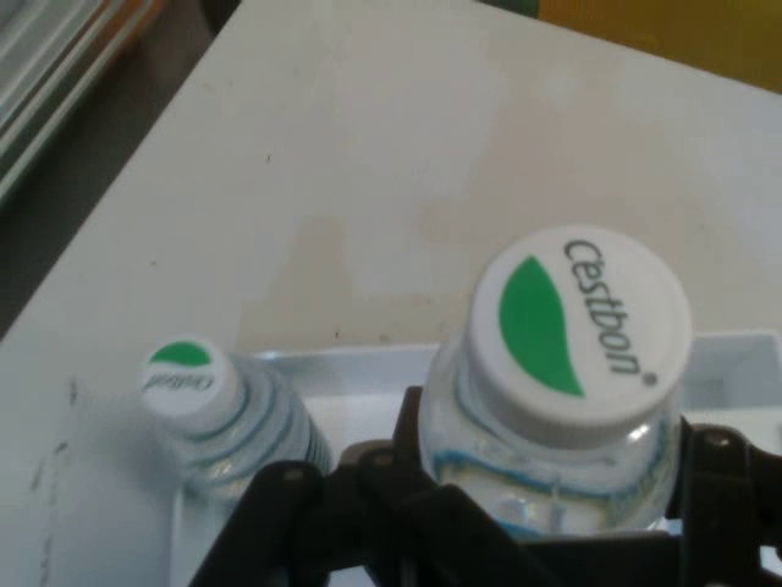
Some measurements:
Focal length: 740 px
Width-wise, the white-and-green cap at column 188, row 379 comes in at 0.038 metres.
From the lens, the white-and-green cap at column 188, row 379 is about 0.264 metres away.
